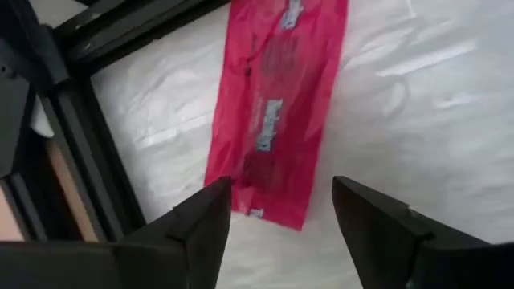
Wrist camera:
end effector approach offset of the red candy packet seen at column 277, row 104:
28 mm
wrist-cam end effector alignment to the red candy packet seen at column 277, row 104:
left: 1 mm, up: 32 mm
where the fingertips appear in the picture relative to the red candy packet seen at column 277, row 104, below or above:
below
